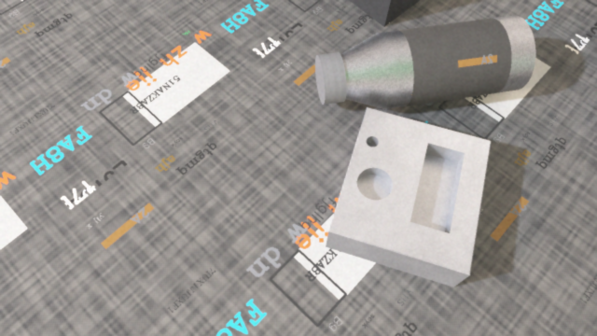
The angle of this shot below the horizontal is 63 degrees.
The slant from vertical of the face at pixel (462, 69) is 41 degrees.
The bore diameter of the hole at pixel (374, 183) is 2 cm.
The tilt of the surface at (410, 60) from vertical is 64 degrees.
